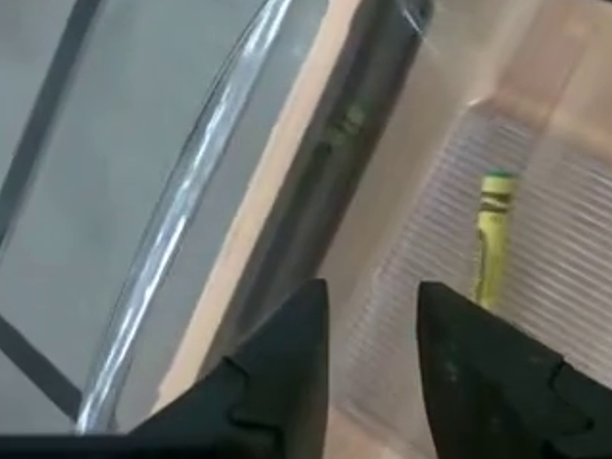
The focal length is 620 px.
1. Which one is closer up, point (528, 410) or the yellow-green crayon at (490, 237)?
point (528, 410)
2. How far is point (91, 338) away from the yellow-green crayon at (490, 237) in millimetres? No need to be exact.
1320mm
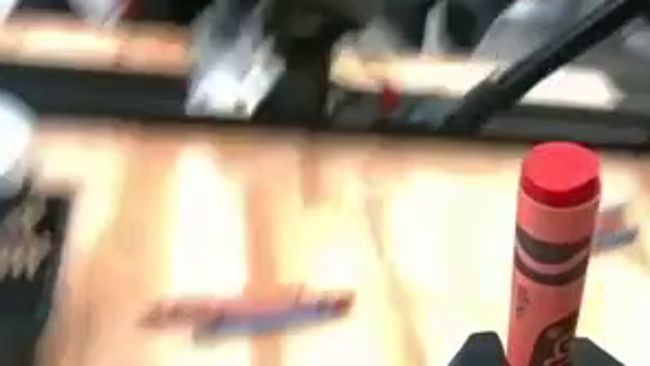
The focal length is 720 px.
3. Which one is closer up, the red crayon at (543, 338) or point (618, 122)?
the red crayon at (543, 338)
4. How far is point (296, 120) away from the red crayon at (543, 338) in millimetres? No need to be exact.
535mm
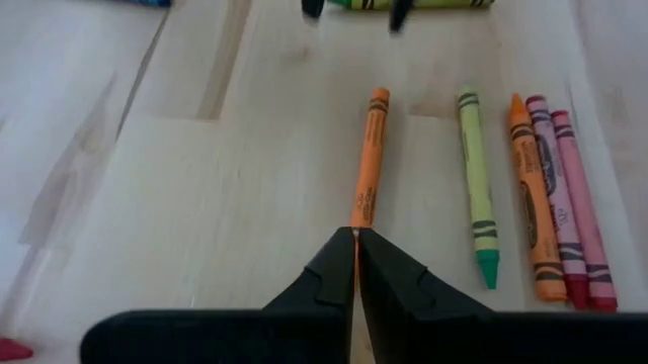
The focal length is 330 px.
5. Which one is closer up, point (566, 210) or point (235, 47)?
point (566, 210)
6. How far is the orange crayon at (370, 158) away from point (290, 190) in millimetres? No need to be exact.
36mm
